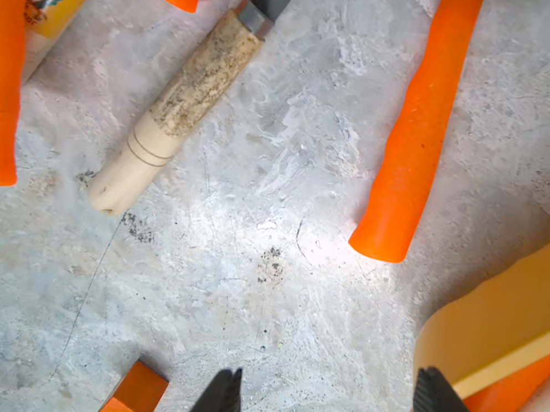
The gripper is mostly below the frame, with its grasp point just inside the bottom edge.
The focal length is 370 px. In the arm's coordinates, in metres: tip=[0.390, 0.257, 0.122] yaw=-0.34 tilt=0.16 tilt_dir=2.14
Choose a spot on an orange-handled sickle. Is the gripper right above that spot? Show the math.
Orange-handled sickle: at (383, 236)
Spot straight below the gripper: (350, 191)
Offset right in the picture ≈ 0.019 m
Offset up in the picture ≈ -0.015 m
Picture right, in the arm's axes = (cos(yaw), sin(yaw)) = (cos(-0.34), sin(-0.34)) = (0.943, -0.333)
Picture up, in the arm's axes = (-sin(yaw), cos(yaw)) = (0.333, 0.943)
Move = offset right × picture right + offset up × picture up = 0.019 × (0.943, -0.333) + (-0.015) × (0.333, 0.943) = (0.013, -0.020) m
Goal = tip + move = (0.390, 0.257) + (0.013, -0.020) = (0.403, 0.237) m
Length of the move = √(0.013² + (-0.020)²) = 0.024 m
Lined up (within 0.02 m)? 0.024 ≥ 0.02, so no
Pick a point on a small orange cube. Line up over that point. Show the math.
Small orange cube: at (130, 405)
Spot straight below the gripper: (350, 191)
Offset right in the picture ≈ -0.143 m
Offset up in the picture ≈ -0.148 m
Picture right, in the arm's axes = (cos(yaw), sin(yaw)) = (cos(-0.34), sin(-0.34)) = (0.943, -0.333)
Picture up, in the arm's axes = (-sin(yaw), cos(yaw)) = (0.333, 0.943)
Move = offset right × picture right + offset up × picture up = -0.143 × (0.943, -0.333) + (-0.148) × (0.333, 0.943) = (-0.184, -0.092) m
Goal = tip + move = (0.390, 0.257) + (-0.184, -0.092) = (0.206, 0.165) m
Length of the move = √((-0.184)² + (-0.092)²) = 0.206 m
Lined up before moving (within 0.02 m)? 0.206 ≥ 0.02, so no
